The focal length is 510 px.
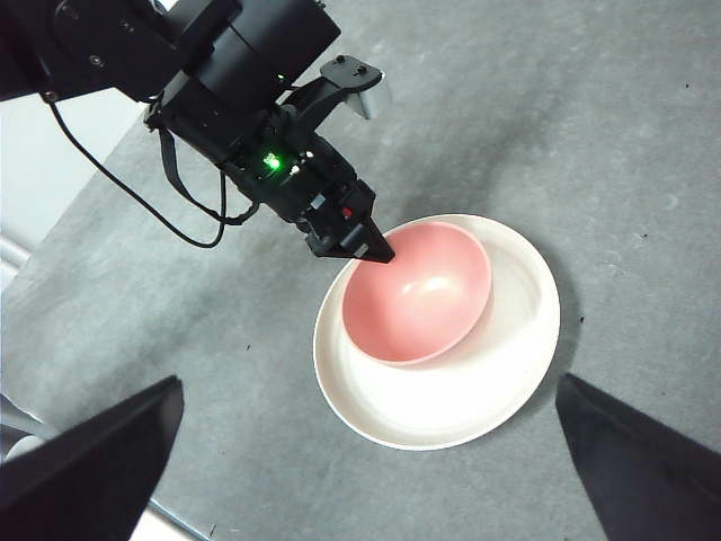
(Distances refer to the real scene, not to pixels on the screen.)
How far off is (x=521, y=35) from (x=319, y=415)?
1.526ft

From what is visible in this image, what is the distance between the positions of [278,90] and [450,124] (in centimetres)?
29.1

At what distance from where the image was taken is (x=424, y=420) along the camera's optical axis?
1.236ft

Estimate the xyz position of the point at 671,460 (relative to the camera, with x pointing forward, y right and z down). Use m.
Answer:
(0.082, 0.048, 0.031)

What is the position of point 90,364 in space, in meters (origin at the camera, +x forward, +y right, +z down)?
(0.583, -0.318, 0.109)

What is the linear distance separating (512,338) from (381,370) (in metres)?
0.11

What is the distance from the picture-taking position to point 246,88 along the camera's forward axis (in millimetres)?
286

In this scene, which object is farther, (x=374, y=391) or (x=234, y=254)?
(x=234, y=254)

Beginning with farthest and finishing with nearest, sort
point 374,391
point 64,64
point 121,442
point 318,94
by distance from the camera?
point 374,391 → point 318,94 → point 64,64 → point 121,442

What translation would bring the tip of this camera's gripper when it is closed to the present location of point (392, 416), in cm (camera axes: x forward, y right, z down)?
(26.5, 1.7, 8.3)

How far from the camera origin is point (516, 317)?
1.275ft

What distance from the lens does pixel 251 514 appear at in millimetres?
404

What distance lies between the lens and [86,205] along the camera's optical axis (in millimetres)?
793

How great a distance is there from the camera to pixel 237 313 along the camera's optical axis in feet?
1.73

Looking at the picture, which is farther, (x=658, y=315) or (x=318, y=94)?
(x=658, y=315)

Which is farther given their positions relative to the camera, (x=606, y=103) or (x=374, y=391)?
(x=606, y=103)

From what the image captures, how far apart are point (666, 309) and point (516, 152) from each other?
0.20 meters

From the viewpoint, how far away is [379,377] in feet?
1.35

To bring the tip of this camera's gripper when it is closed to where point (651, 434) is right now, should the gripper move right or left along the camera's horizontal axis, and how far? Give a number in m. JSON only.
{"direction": "right", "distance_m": 0.049}

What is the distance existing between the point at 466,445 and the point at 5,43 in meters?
0.36

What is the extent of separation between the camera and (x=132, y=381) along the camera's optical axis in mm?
539

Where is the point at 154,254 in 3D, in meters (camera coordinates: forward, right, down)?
(0.646, -0.272, -0.019)

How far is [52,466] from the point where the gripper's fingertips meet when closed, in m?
0.07

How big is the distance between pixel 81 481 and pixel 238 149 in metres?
0.25

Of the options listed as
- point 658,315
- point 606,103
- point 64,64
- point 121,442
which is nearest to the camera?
point 121,442

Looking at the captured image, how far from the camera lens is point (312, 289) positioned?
502mm

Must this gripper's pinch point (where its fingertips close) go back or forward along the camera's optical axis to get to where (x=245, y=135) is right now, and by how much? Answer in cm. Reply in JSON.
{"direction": "forward", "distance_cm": 18.0}
